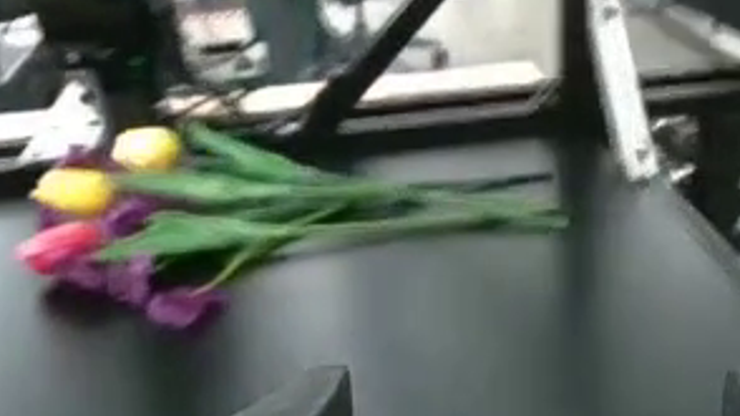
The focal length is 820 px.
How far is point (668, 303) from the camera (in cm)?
46.4
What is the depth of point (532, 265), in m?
0.503
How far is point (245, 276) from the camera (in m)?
0.503
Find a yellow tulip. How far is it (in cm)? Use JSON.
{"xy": [147, 150], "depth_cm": 56.8}
